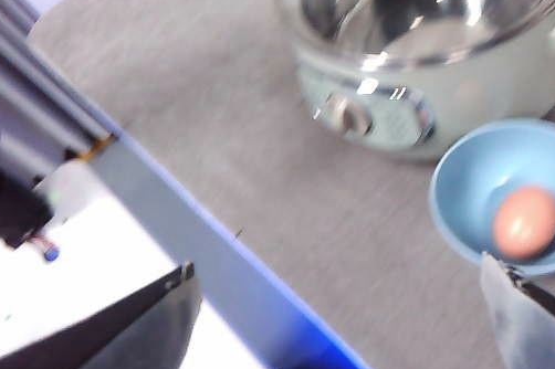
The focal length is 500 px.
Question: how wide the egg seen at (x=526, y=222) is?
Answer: Around 4.2 centimeters

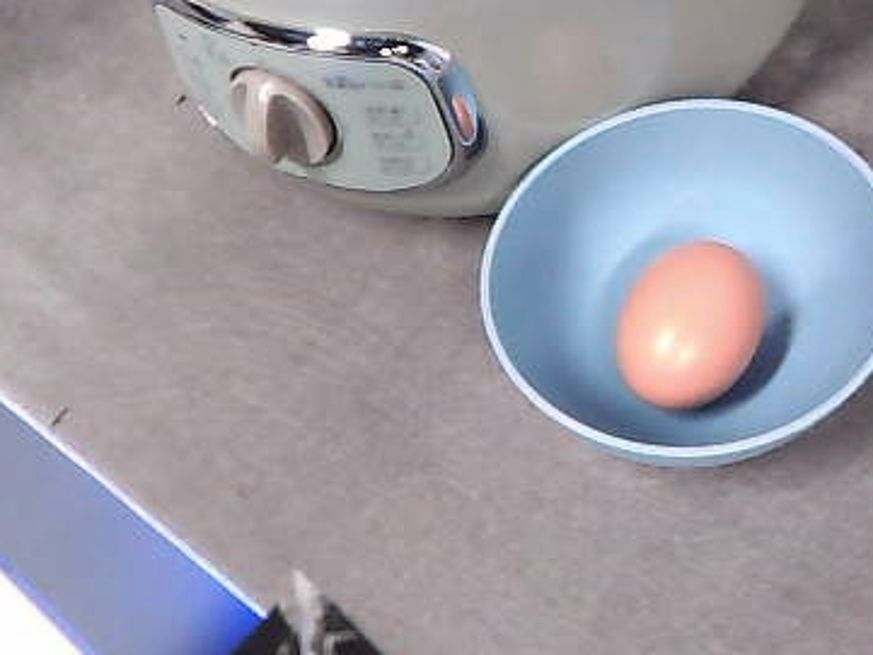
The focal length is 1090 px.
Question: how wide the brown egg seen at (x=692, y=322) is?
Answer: Around 4.1 centimeters

